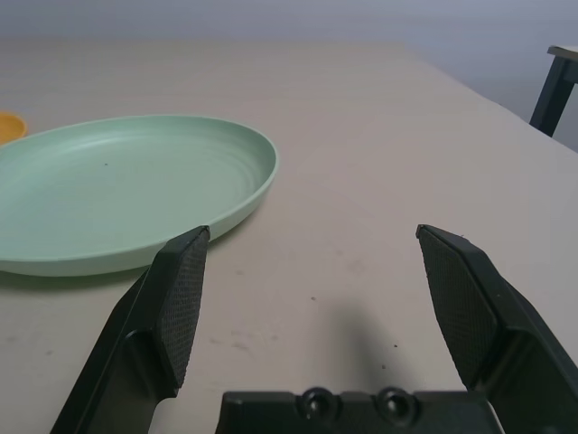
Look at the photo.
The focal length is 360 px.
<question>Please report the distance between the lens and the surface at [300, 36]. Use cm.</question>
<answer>I'd say 76.1cm.</answer>
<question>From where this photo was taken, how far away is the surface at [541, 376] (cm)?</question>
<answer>It's 7.1cm away.</answer>
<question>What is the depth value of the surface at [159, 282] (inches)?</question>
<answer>3.6in, roughly.</answer>
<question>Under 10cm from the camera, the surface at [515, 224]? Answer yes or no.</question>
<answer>no</answer>
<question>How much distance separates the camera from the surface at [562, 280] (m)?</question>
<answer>That's 0.187m.</answer>
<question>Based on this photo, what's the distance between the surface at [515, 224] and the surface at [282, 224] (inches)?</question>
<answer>Around 6.0in, point to point.</answer>
